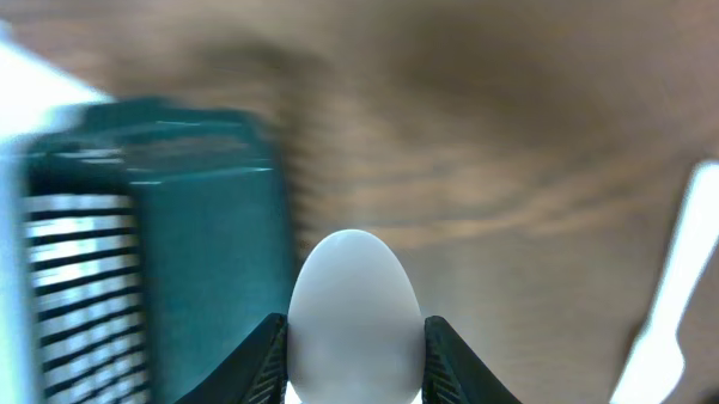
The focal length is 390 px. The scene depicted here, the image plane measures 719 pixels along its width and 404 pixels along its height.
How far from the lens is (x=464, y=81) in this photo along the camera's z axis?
25.3 cm

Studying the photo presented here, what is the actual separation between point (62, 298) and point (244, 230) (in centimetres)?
10.3

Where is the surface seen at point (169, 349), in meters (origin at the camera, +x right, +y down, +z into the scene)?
(-0.128, 0.100, 0.257)

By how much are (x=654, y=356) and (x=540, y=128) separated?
0.16 meters

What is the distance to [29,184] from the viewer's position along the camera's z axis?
18.2cm

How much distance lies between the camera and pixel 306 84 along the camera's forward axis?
25.8 cm

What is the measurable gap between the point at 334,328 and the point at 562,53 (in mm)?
244

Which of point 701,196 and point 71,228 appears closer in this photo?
point 71,228

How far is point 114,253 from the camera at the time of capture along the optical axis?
23.2 centimetres

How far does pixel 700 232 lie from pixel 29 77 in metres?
0.46

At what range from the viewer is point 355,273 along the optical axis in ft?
0.30

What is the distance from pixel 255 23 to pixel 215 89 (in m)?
0.05

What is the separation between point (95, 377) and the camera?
0.696 feet

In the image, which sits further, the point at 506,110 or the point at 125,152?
the point at 506,110

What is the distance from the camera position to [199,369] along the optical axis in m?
0.26

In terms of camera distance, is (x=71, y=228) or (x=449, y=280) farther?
(x=449, y=280)

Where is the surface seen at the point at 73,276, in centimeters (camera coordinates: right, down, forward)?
(-15.3, 4.0, 20.3)

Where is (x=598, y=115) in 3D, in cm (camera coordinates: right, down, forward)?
(15.2, -5.5, 24.7)

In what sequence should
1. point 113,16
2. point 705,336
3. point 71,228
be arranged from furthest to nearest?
point 113,16 → point 705,336 → point 71,228

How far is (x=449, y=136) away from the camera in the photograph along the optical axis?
0.25m

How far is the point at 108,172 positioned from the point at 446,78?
217 mm

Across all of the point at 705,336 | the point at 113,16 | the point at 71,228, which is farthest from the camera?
the point at 113,16

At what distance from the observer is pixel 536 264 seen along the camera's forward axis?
248 mm
